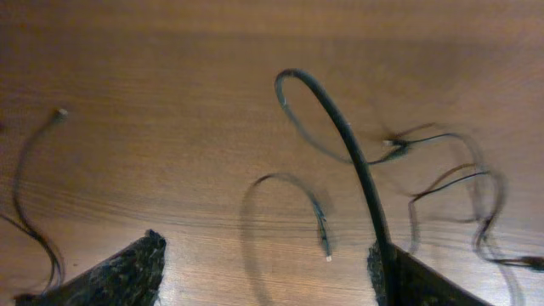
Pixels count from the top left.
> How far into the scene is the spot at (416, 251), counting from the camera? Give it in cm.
36.1 cm.
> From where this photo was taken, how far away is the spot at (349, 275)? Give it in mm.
370 mm.
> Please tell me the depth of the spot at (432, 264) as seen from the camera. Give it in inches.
14.2 in.
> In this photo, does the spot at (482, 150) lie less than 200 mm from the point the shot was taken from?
Nope.
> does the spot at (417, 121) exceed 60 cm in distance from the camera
Nope.
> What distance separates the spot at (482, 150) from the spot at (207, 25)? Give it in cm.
39.2 cm.
